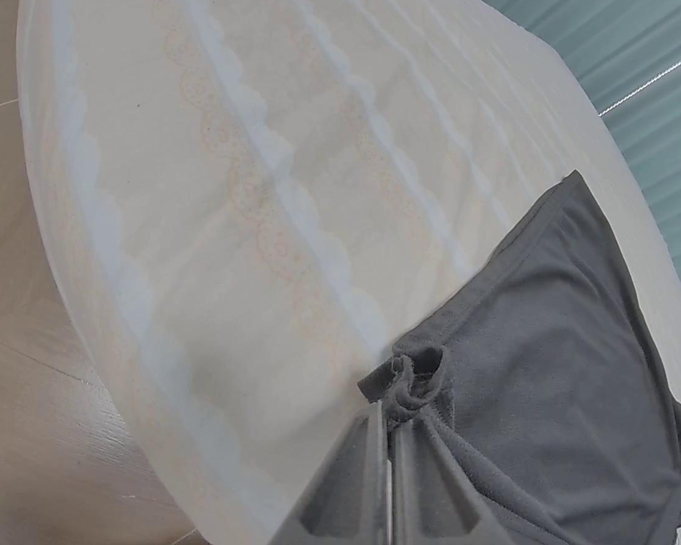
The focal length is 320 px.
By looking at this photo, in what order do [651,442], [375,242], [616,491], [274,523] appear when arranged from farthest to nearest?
[651,442]
[616,491]
[375,242]
[274,523]

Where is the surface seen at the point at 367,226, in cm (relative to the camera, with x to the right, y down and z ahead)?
(1.3, -2.2, 15.6)

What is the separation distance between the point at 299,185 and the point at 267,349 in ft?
0.24

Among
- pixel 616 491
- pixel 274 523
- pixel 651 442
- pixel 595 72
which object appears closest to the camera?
pixel 274 523

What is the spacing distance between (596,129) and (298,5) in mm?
946

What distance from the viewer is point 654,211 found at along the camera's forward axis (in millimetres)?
1033

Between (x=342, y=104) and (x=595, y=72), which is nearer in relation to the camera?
(x=342, y=104)

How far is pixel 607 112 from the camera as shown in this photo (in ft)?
3.44

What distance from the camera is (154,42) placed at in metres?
0.13

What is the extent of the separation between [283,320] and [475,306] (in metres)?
0.11

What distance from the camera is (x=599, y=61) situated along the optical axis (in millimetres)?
972

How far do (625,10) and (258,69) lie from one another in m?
1.75

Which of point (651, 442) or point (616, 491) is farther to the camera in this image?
point (651, 442)

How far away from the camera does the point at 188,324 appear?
0.11 metres

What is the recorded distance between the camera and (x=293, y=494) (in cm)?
10.7

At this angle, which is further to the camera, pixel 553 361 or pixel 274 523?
pixel 553 361

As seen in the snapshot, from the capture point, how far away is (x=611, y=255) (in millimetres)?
311

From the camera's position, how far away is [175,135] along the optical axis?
123mm

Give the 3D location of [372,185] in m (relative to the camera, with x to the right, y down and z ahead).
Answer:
(0.017, -0.046, 0.166)

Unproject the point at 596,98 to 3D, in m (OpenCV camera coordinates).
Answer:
(1.161, -0.800, 1.051)

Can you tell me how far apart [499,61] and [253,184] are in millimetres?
448

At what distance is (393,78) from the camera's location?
0.21 m

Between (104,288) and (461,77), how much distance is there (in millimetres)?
333
